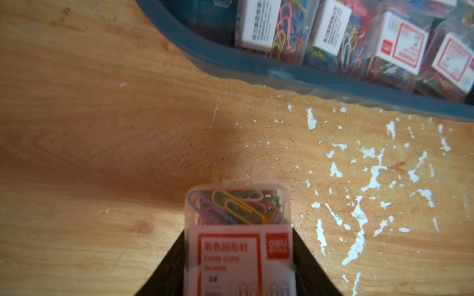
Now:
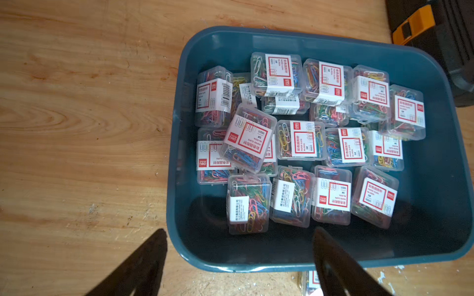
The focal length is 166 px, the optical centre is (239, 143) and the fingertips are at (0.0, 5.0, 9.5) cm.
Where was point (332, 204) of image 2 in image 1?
[398, 57]
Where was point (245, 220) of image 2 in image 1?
[268, 44]
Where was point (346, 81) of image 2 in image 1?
out of view
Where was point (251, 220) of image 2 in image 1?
[276, 50]
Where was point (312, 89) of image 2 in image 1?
out of view
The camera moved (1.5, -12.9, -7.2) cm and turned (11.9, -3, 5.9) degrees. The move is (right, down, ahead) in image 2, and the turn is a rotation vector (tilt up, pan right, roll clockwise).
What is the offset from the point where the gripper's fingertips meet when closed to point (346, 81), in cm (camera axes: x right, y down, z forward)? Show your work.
Match in image 1: out of view, so can't triangulate
Depth by eye ~ 23.5 cm
Right of the camera ~ 15.2 cm
Down from the camera ~ -8.2 cm
Offset = (right, down, depth) - fingertips = (15.2, -8.2, 23.5) - (0.0, 5.0, 9.5) = (15.2, -13.2, 14.0) cm
Between the fingers? no
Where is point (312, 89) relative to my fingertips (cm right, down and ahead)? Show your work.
Match in image 1: out of view, so can't triangulate
Depth by eye ~ 22.5 cm
Right of the camera ~ 9.9 cm
Down from the camera ~ -6.8 cm
Offset = (right, down, depth) - fingertips = (9.9, -6.8, 22.5) - (0.0, 5.0, 9.5) = (9.9, -11.8, 13.0) cm
Between the fingers? no
